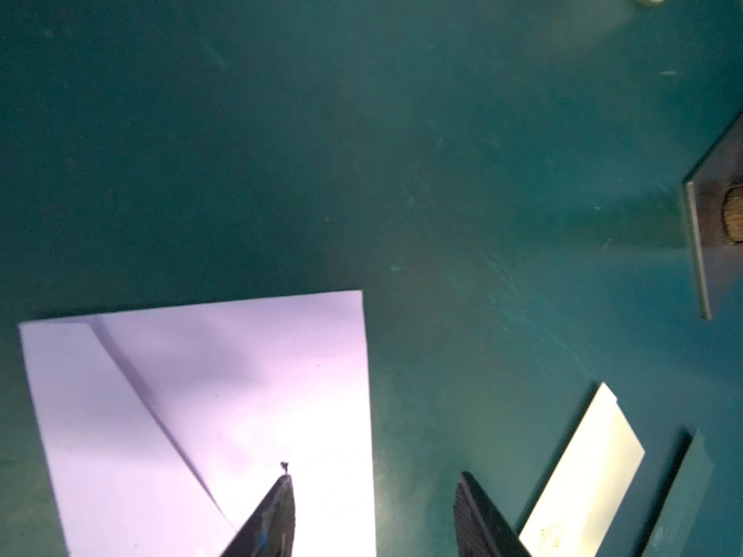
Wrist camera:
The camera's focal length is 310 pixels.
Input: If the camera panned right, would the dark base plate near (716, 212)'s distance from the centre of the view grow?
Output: no
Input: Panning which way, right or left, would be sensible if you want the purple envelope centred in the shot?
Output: left
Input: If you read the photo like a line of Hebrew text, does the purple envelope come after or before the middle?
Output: after
